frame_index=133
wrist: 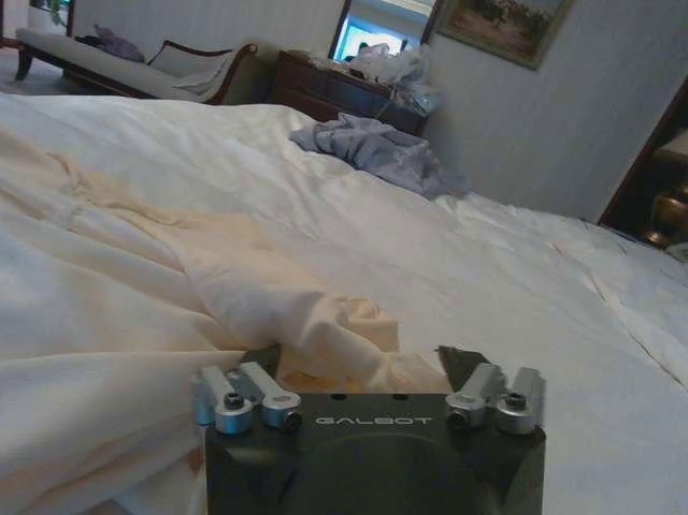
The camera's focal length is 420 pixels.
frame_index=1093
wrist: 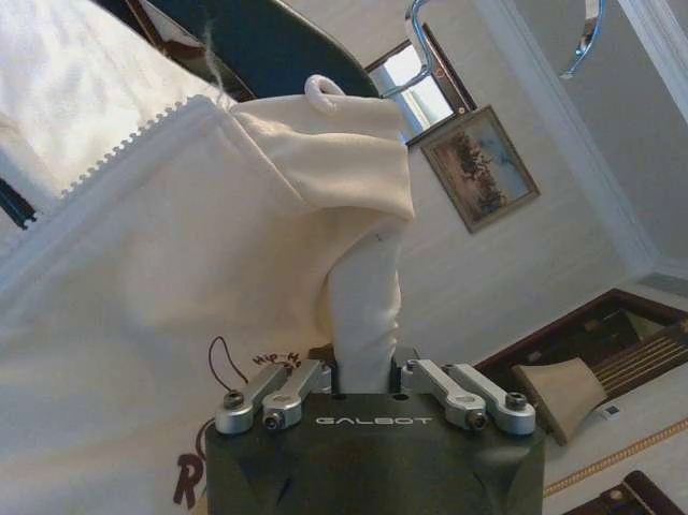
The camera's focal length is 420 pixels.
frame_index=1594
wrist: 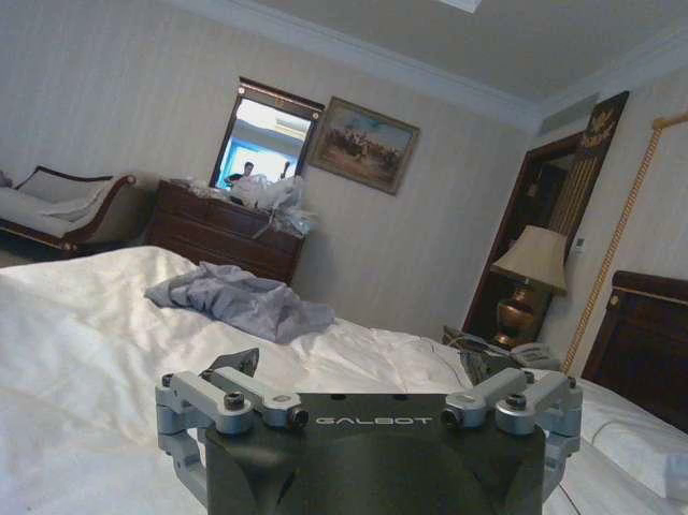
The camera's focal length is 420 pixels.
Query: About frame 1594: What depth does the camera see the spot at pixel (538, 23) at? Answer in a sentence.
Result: The camera's distance to the spot at pixel (538, 23) comes out to 253.4 cm.
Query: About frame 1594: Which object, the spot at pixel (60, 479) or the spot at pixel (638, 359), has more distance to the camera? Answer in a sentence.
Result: Given the spot at pixel (60, 479) and the spot at pixel (638, 359), the farther one from the lens is the spot at pixel (638, 359).
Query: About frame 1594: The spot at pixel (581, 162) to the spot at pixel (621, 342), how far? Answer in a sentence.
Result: As the crow flies, the spot at pixel (581, 162) to the spot at pixel (621, 342) is 135.5 cm.
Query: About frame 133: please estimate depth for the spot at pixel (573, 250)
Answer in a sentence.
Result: Judging by eye, the spot at pixel (573, 250) is 99.5 cm from the camera.
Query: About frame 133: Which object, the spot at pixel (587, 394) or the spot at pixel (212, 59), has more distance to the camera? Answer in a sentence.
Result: Of the spot at pixel (587, 394) and the spot at pixel (212, 59), the camera is farther from the spot at pixel (212, 59).
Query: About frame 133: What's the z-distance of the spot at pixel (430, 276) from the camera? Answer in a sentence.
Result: The estimated depth of the spot at pixel (430, 276) from the camera is 54.9 cm.
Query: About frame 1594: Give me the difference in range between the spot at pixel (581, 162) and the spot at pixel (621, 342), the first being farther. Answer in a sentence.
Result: Along the optical axis, the spot at pixel (581, 162) is offset behind the spot at pixel (621, 342) by 86.0 cm.
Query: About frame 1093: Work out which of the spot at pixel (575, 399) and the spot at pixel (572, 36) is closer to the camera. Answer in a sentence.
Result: In the comparison between the spot at pixel (575, 399) and the spot at pixel (572, 36), the closer to the camera is the spot at pixel (575, 399).
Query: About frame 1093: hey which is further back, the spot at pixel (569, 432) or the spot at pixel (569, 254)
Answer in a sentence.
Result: From the camera's viewpoint, the farther of the spot at pixel (569, 432) and the spot at pixel (569, 254) is the spot at pixel (569, 254).
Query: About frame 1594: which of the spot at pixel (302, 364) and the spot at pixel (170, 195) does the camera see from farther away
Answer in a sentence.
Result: As for the spot at pixel (302, 364) and the spot at pixel (170, 195), the farther away is the spot at pixel (170, 195).
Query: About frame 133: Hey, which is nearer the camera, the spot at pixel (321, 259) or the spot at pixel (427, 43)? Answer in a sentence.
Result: Looking at the spot at pixel (321, 259) and the spot at pixel (427, 43), the camera sits closer to the spot at pixel (321, 259).
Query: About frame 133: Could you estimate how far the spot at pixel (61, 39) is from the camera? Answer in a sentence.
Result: The spot at pixel (61, 39) sits 312.6 cm from the camera.
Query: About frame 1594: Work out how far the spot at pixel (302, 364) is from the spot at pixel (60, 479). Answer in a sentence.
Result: The distance from the spot at pixel (302, 364) to the spot at pixel (60, 479) is 66.0 cm.
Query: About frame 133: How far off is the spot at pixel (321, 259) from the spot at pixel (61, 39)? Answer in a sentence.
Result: Measured in 3D, the distance from the spot at pixel (61, 39) to the spot at pixel (321, 259) is 373.9 cm.
